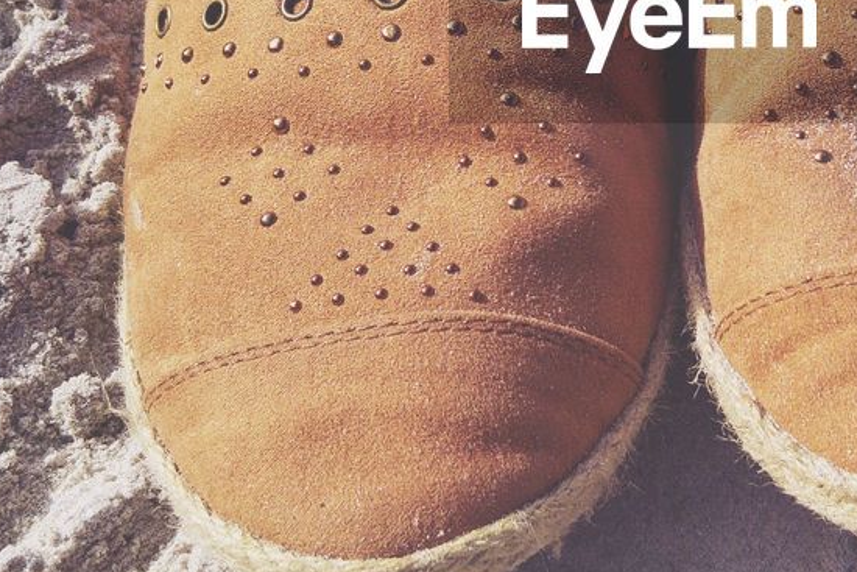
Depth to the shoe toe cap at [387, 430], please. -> The camera is 0.295 m from the shoe toe cap at [387, 430].
